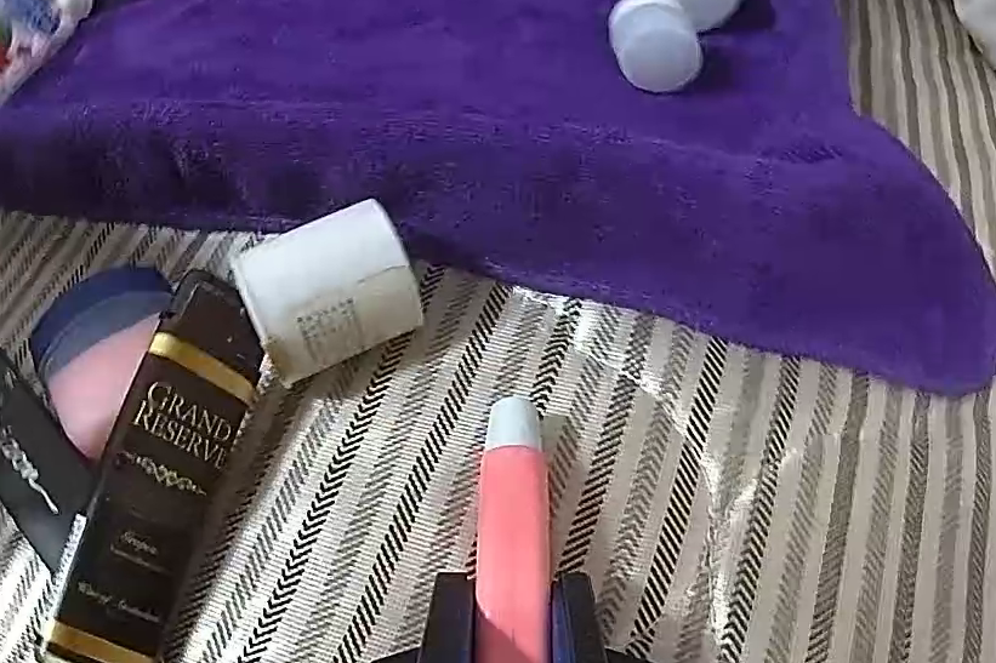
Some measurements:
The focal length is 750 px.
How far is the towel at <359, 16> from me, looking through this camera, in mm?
218 mm
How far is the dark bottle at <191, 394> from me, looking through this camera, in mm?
128 mm
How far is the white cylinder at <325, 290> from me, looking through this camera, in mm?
133 mm
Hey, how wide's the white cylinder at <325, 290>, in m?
0.031 m
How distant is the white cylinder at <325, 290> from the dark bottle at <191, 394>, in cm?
3.2 cm
